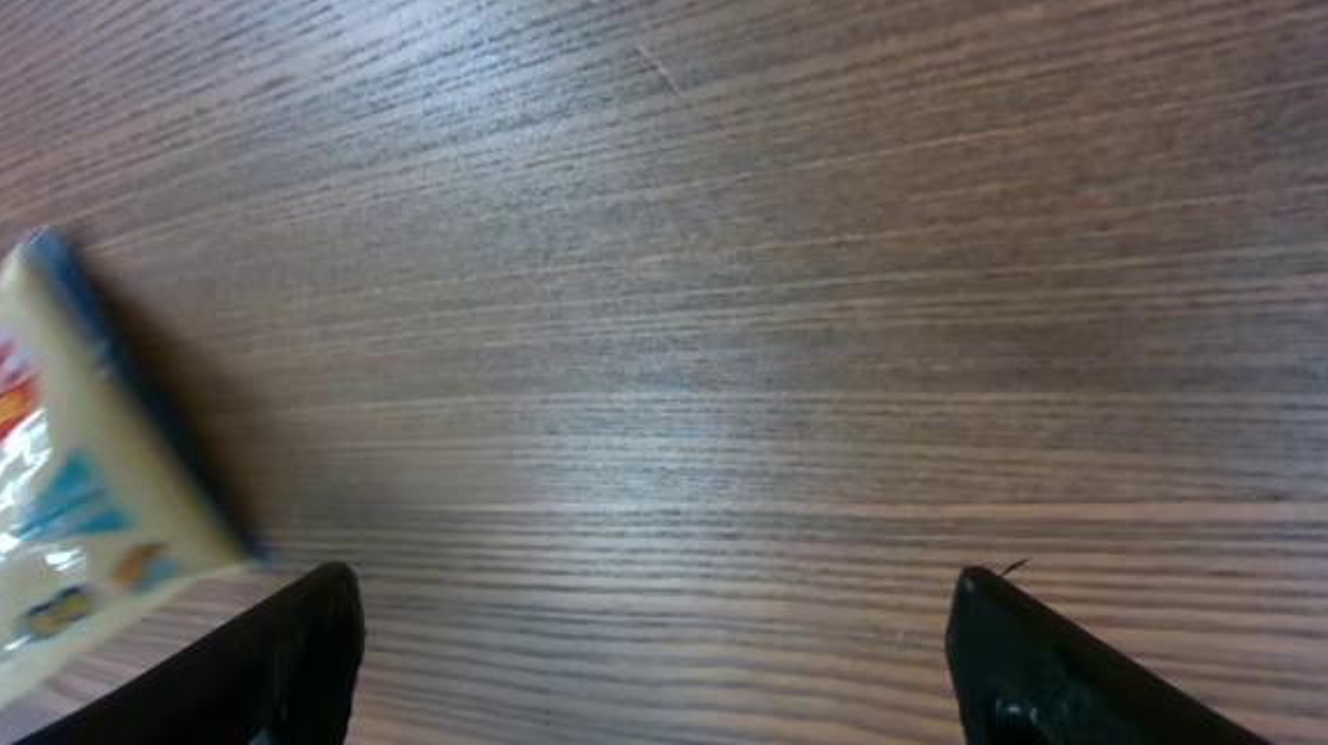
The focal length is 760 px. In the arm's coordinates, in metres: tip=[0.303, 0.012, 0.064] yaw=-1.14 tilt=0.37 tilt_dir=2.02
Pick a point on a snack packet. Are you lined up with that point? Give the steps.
Snack packet: pixel (75, 525)
Where the gripper would land: (788, 346)
Offset right in the image ~ -0.226 m
Offset up in the image ~ -0.097 m
Image right, in the arm's axes = (cos(yaw), sin(yaw)) = (cos(-1.14), sin(-1.14)) = (0.418, -0.909)
Image up, in the arm's axes = (-sin(yaw), cos(yaw)) = (0.909, 0.418)
Move = offset right * image right + offset up * image up = -0.226 * (0.418, -0.909) + (-0.097) * (0.909, 0.418) = (-0.183, 0.165) m
Goal = tip + move = (0.303, 0.012) + (-0.183, 0.165) = (0.120, 0.177) m
Distance to move = sqrt((-0.183)**2 + 0.165**2) = 0.246 m
Lined up (within 0.02 m)? 0.246 >= 0.02, so no
